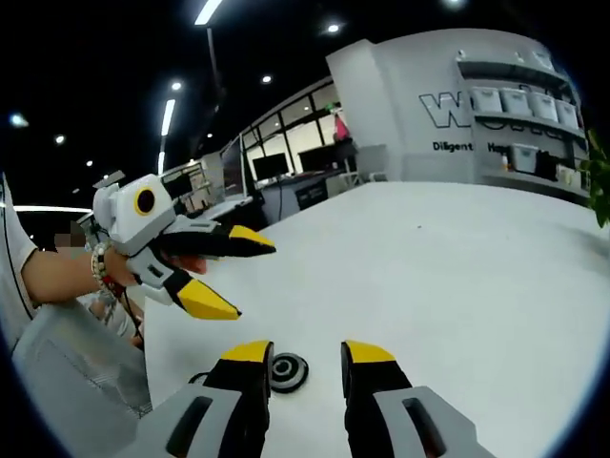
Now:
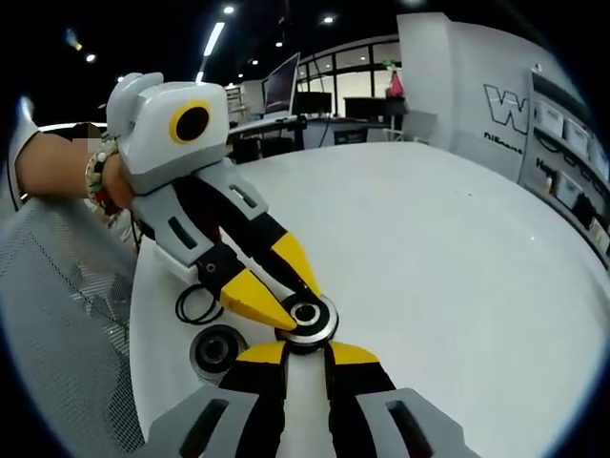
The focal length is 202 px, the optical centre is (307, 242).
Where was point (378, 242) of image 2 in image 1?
[332, 311]
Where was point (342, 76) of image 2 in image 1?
[292, 131]
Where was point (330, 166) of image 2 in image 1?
[289, 241]
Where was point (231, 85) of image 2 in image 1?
[192, 161]
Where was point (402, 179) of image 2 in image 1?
[354, 236]
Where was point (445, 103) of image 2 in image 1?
[390, 130]
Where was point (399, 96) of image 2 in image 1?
[347, 137]
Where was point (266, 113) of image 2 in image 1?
[226, 194]
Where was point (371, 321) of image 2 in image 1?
[329, 376]
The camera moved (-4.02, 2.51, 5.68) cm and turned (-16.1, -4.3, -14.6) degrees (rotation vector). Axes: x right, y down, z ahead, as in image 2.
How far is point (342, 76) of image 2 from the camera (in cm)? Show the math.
In image 1: (292, 131)
Lens distortion: too large to triangulate
Estimated depth ~ 273.7 cm
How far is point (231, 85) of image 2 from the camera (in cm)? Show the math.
In image 1: (192, 161)
Lens distortion: too large to triangulate
Estimated depth ~ 360.6 cm
